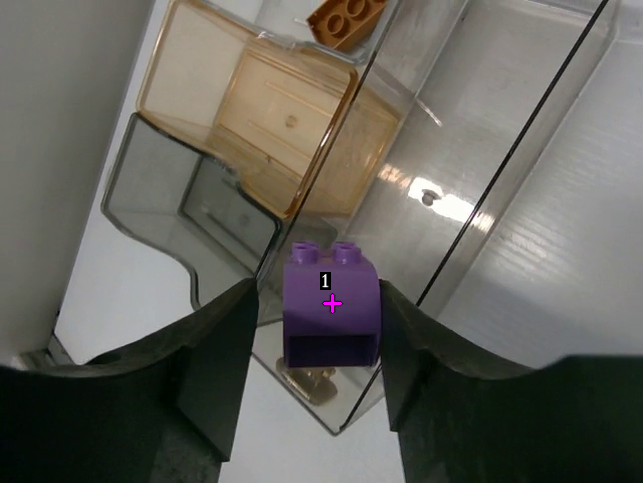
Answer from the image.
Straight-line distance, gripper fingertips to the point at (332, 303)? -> ~26 mm
